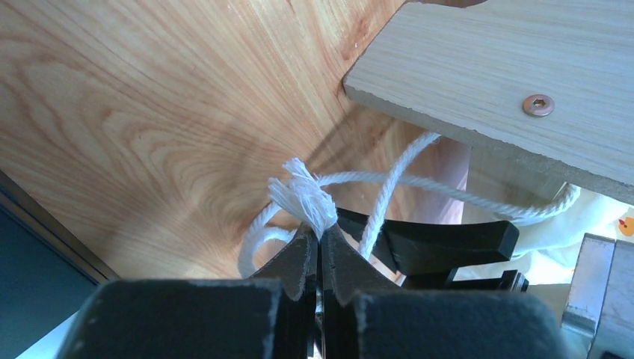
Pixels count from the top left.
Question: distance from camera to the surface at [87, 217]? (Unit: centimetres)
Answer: 11.1 cm.

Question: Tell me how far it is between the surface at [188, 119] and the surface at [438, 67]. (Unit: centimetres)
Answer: 12.6 cm.

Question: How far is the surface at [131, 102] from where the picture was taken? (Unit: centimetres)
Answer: 10.6 cm.

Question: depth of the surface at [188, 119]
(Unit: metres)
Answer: 0.124 m.

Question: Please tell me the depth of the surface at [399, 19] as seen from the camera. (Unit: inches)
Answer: 7.7 in.

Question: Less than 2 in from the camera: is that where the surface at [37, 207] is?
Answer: No.

